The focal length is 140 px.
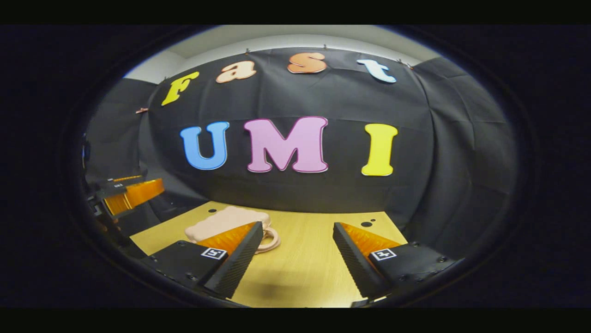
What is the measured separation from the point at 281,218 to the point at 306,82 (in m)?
0.75

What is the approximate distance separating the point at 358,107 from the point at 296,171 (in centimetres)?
43.1

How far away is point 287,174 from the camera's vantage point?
2.070ft

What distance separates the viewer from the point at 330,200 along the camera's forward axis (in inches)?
26.23

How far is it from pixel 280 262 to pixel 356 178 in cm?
50.9

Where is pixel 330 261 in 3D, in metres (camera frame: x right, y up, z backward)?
(0.117, -0.321, -0.377)

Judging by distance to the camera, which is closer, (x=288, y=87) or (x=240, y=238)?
(x=240, y=238)

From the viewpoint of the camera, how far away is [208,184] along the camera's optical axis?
2.356 feet

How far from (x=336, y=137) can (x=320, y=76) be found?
33.6 cm

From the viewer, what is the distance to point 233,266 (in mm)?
63

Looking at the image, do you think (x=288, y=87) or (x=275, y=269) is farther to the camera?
(x=288, y=87)

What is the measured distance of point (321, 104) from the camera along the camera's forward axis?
1.606 ft

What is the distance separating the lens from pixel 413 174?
1.766 ft

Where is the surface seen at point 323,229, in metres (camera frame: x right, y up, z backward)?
(0.125, -0.264, -0.587)

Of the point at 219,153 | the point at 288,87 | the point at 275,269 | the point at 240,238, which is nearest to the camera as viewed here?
the point at 240,238

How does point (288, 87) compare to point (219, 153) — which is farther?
point (219, 153)

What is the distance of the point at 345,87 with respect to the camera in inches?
17.35

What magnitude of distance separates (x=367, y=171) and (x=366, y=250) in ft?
1.90

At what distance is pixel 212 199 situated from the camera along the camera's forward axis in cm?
77.4

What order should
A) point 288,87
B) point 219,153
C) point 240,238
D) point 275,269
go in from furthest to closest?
point 219,153 > point 288,87 > point 275,269 > point 240,238

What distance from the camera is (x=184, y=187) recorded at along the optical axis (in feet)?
2.28

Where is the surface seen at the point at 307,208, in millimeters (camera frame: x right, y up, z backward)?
(59, -180, -701)

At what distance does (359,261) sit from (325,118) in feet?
1.85
